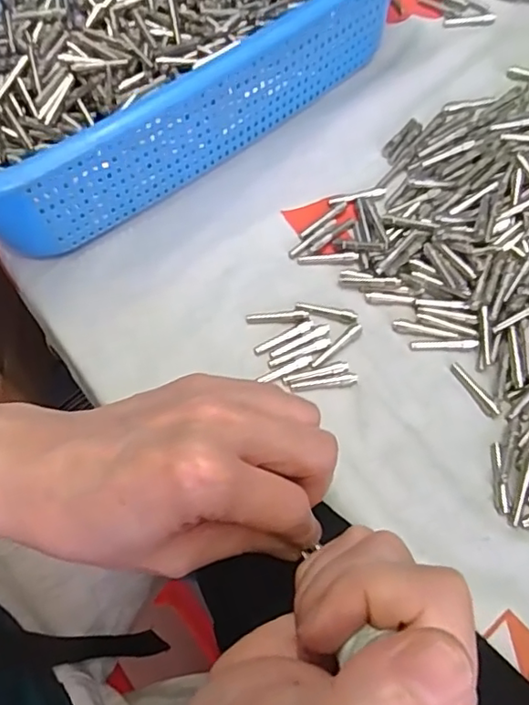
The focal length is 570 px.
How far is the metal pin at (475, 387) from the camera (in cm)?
24.8
